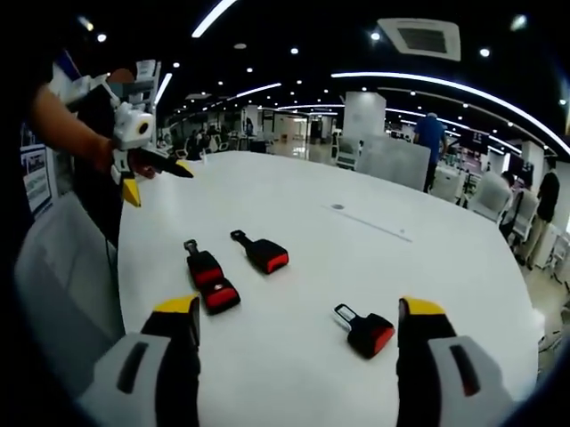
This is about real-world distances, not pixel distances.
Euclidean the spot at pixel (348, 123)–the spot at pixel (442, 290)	5.052m
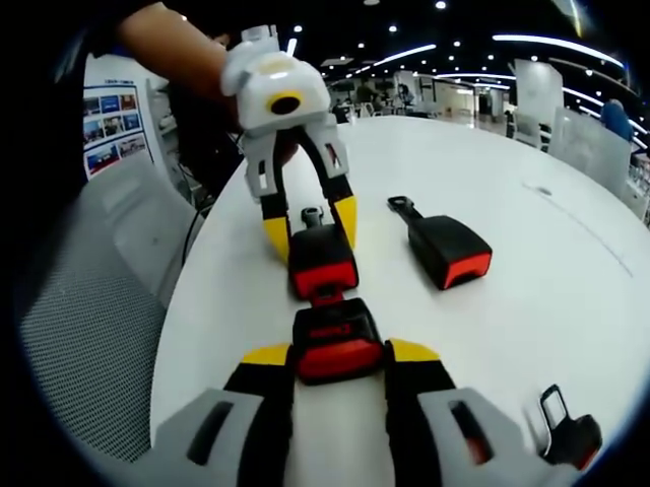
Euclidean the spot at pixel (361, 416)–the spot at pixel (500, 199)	0.324m
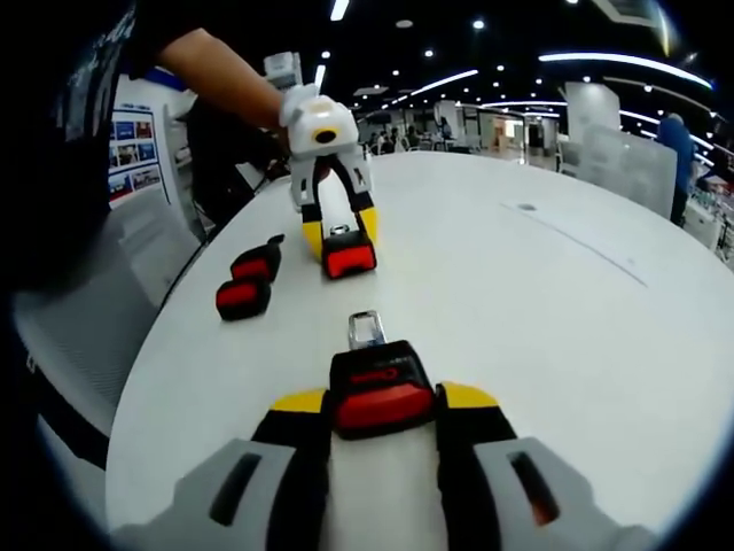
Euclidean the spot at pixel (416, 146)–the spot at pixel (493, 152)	1.867m
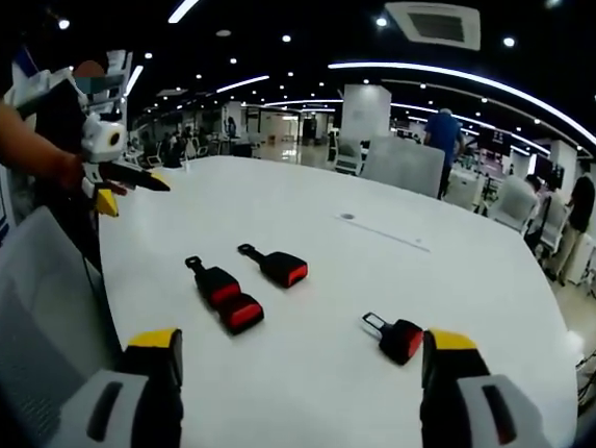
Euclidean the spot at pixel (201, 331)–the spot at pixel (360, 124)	5.141m
